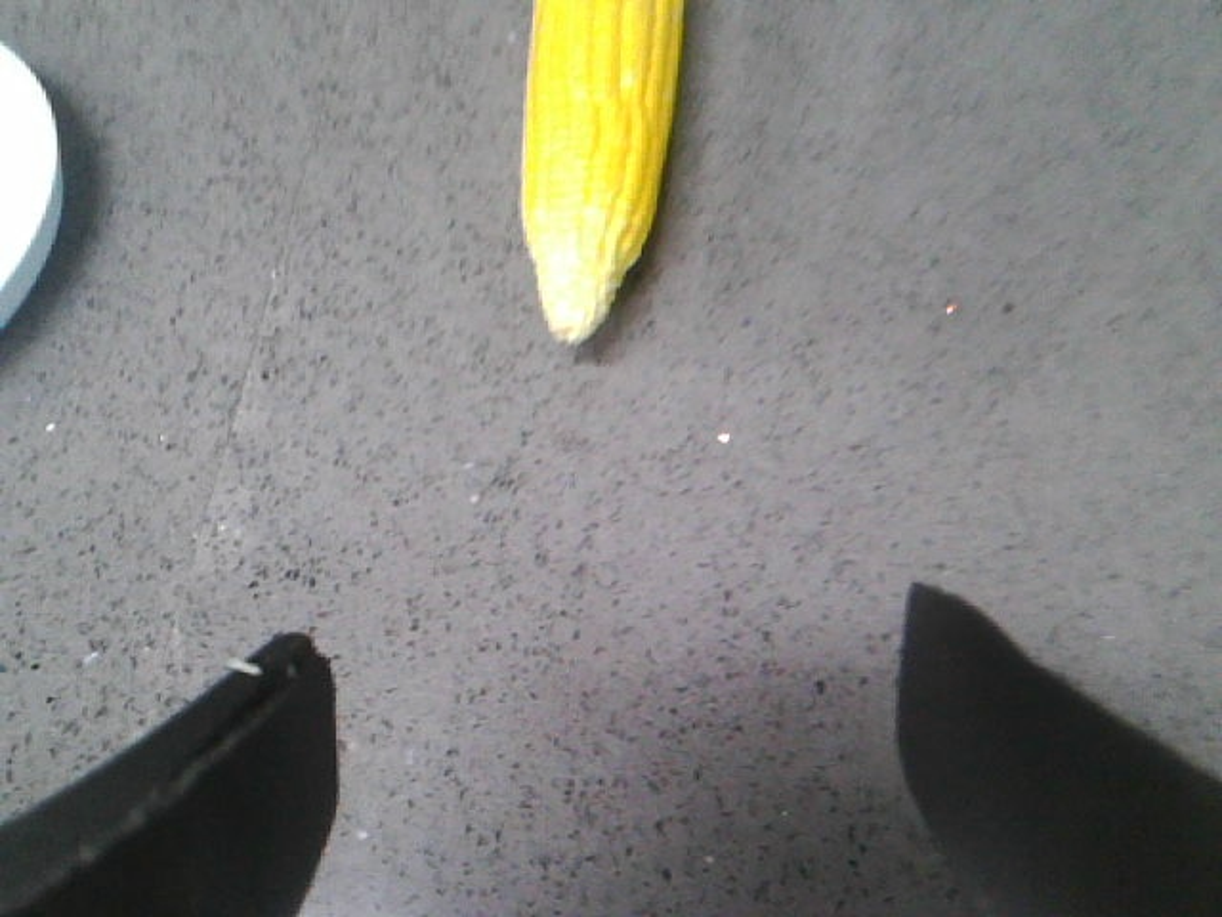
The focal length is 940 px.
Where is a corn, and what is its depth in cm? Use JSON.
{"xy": [604, 56], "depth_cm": 29.2}
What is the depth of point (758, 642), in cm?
25.4
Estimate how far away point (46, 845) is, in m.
0.071
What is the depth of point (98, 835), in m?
0.073
